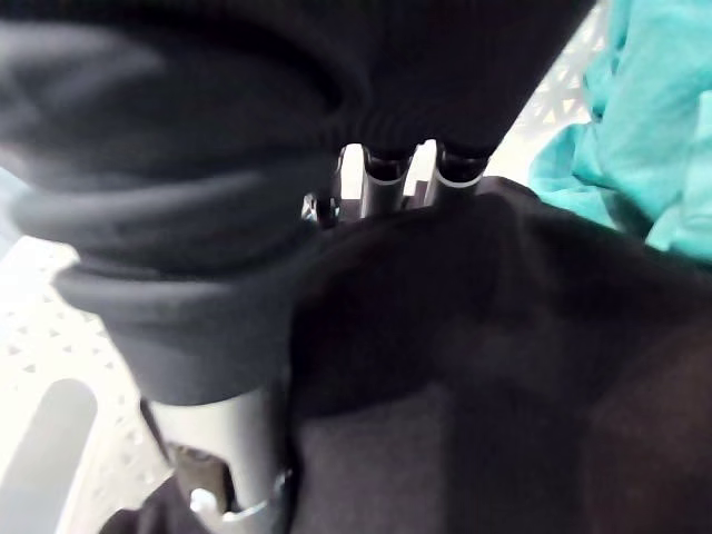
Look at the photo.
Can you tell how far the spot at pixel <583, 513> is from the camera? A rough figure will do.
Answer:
9 centimeters
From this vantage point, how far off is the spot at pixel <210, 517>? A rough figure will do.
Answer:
8 centimeters
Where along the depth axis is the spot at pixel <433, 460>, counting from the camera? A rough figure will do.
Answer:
9 centimeters
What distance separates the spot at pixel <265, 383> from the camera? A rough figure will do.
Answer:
7 centimeters
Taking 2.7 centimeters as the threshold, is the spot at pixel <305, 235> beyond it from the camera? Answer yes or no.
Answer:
yes
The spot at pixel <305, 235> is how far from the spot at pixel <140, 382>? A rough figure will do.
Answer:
4 centimeters
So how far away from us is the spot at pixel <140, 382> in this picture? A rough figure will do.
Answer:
7 centimeters
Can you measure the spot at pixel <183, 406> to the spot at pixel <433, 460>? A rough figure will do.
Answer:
7 centimeters
